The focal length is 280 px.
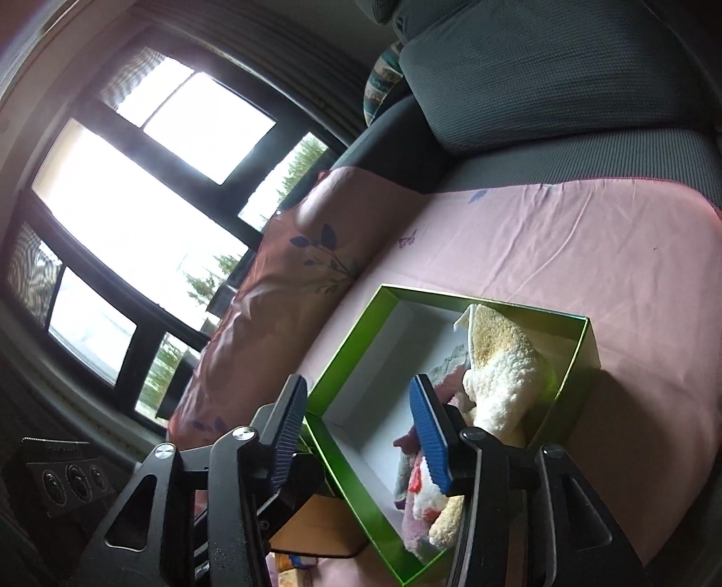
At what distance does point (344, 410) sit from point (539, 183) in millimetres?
440

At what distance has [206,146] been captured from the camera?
39.56 inches

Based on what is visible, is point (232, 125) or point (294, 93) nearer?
point (294, 93)

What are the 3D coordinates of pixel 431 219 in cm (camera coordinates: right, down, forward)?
(14.3, -17.7, 52.0)

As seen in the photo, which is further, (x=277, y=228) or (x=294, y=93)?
(x=294, y=93)

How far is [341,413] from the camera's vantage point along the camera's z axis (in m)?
0.355

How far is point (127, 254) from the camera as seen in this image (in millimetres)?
985

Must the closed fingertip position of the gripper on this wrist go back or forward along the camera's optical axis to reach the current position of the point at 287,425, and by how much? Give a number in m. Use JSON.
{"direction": "back", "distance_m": 0.044}

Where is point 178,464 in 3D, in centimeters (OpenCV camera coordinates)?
(-5.4, 4.7, 6.1)

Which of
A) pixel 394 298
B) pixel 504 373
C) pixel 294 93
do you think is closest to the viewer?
pixel 504 373

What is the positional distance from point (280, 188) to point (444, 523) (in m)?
1.395

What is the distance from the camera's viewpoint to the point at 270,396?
2.053 ft

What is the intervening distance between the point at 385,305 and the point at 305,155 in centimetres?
122.7

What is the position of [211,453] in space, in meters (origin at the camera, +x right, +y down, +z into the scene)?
(-0.043, 0.042, 0.065)

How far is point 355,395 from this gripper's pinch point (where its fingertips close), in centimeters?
24.3

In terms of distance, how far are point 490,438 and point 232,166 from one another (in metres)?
1.384

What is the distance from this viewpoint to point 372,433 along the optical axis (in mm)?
309

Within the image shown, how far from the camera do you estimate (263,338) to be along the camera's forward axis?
0.630 meters

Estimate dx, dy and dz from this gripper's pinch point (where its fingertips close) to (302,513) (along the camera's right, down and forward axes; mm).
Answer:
(-46, 127, 47)

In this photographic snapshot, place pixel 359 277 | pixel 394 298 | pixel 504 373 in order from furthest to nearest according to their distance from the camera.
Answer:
1. pixel 359 277
2. pixel 394 298
3. pixel 504 373

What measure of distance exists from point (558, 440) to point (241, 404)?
2.191ft

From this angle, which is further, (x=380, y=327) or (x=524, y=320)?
(x=380, y=327)

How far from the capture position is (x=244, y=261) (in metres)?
1.268

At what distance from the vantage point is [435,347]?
1.028ft

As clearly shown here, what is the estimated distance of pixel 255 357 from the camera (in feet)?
2.057

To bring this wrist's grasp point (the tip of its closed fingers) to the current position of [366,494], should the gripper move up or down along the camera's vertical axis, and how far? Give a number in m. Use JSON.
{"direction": "down", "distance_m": 0.127}

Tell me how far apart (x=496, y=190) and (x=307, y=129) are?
1127mm
